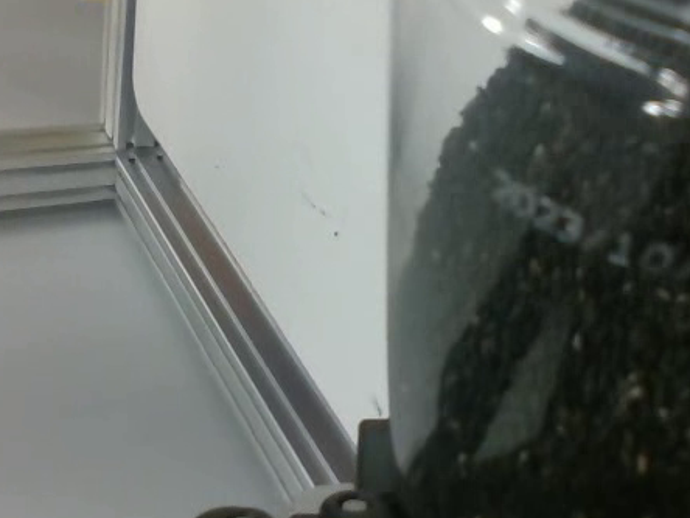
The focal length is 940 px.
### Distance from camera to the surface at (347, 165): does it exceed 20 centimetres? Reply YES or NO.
YES

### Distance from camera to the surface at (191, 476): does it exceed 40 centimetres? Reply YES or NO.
YES

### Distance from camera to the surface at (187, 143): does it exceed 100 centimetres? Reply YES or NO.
NO

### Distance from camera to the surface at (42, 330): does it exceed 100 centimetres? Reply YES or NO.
NO

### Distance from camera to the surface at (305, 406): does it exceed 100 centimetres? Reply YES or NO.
NO

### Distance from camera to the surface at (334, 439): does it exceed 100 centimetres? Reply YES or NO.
NO

